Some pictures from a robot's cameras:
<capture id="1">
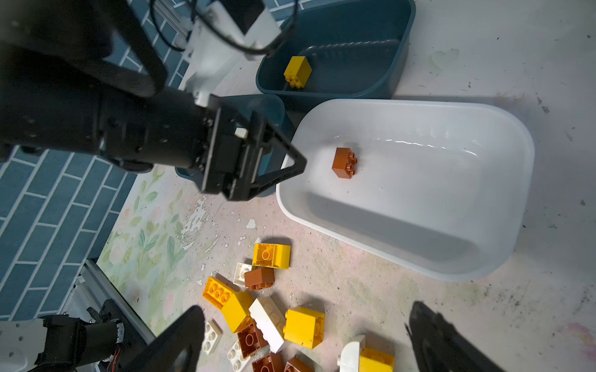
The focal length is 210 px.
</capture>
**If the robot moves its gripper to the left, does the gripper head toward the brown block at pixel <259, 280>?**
yes

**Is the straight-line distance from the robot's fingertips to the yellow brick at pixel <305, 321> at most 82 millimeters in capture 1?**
no

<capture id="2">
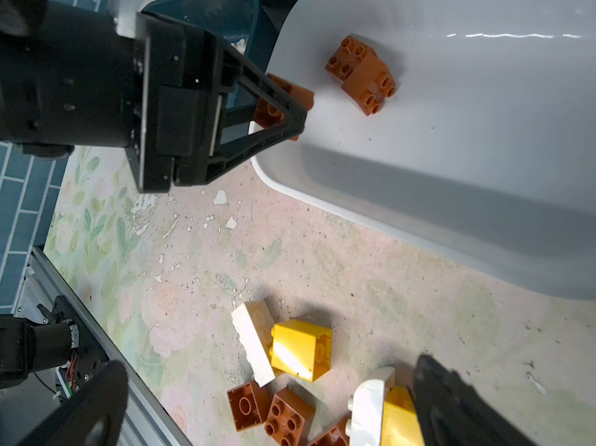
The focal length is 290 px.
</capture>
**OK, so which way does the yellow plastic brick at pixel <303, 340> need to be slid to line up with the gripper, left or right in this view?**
left

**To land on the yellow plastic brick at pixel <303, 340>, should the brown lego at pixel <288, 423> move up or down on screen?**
up

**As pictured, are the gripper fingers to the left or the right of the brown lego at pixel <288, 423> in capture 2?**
left

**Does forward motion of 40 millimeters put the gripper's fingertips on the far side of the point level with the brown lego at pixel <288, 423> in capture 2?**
no

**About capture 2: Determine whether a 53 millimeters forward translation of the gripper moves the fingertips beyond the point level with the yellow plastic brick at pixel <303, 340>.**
no

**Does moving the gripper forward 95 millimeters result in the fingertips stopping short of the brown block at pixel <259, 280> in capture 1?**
yes

